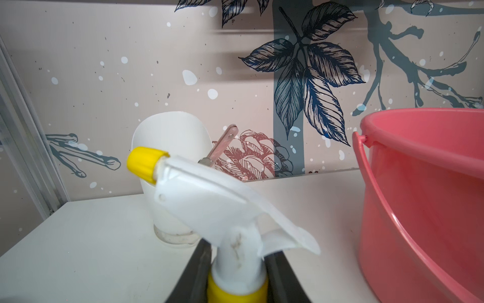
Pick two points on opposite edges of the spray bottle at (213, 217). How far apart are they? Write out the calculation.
Real size: about 7.1 cm
Edges: (151, 148), (266, 276)
Apparent size = sqrt((266 - 151)^2 + (276 - 148)^2) = 172 px
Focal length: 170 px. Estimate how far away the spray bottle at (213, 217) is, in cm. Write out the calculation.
Distance = focal length * real size / apparent size = 170 * 7.1 / 172 = 7.0 cm
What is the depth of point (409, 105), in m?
0.489
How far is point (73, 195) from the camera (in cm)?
42.7
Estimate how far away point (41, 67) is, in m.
0.343
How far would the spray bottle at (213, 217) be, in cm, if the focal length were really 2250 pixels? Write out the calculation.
Distance = focal length * real size / apparent size = 2250 * 7.1 / 172 = 92.9 cm
